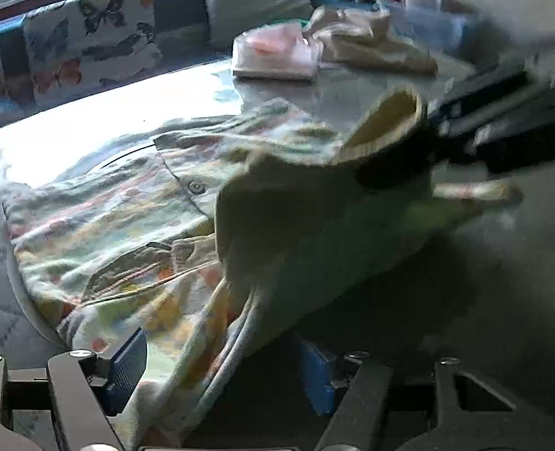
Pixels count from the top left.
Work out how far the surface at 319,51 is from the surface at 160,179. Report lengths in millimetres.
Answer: 337 millimetres
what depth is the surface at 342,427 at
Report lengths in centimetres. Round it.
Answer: 7 centimetres
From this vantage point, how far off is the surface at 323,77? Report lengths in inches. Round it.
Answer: 23 inches
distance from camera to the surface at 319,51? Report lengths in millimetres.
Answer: 564 millimetres
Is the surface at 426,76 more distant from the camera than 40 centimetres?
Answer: yes
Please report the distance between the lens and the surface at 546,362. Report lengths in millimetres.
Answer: 209 millimetres
